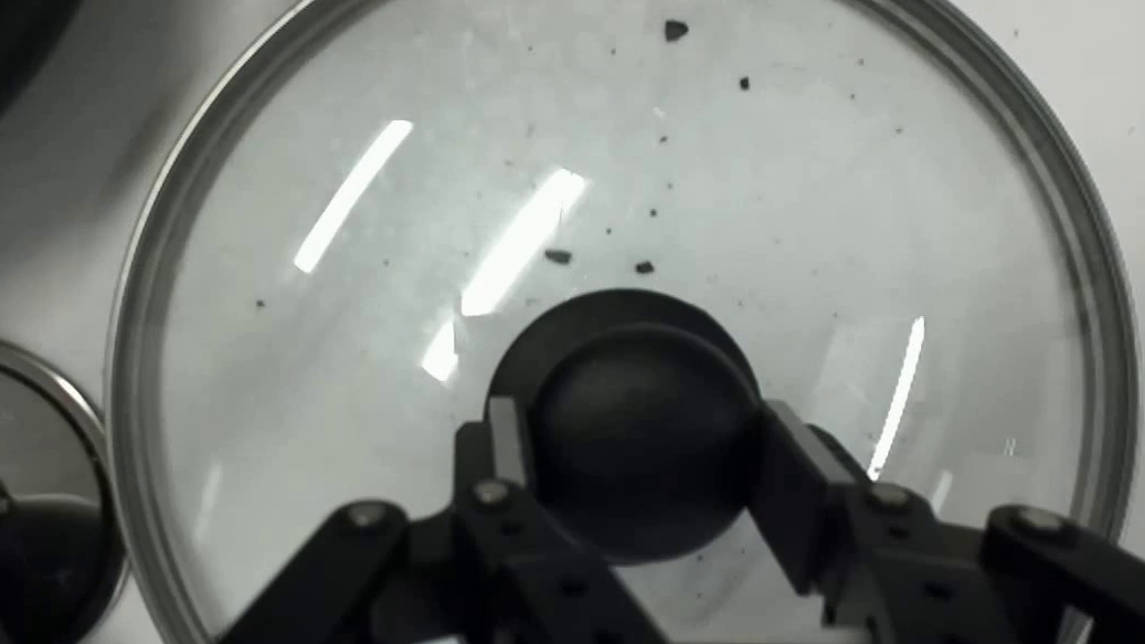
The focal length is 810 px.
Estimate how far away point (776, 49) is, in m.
0.200
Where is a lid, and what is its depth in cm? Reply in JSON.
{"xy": [506, 136], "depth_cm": 20.6}
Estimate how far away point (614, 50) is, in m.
0.203
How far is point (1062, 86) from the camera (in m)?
0.197
